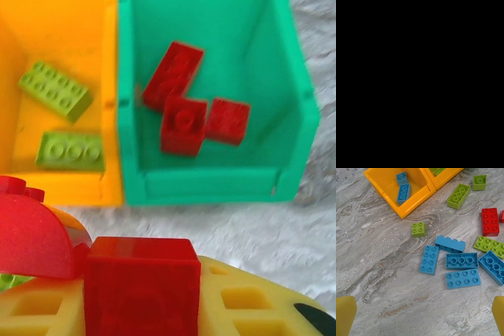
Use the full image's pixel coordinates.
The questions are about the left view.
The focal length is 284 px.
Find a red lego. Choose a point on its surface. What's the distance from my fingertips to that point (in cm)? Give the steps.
Where the fingertips would meet: pixel (139, 274), depth ≈ 9.3 cm
Red lego: pixel (139, 283), depth ≈ 6.4 cm
Forward = object depth − fingertip depth = 6.4 − 9.3 = -2.9 cm
Right of the fingertips ≈ 0.0 cm
Down from the fingertips ≈ -0.9 cm
Total distance = √(forward² + right² + down²) = √((-2.9)² + 0.0² + (-0.9)²) = 3.0 cm
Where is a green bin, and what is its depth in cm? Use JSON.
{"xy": [215, 183], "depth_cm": 19.7}
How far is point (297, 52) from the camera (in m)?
0.181
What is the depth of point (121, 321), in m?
0.065
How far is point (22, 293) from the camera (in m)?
0.069
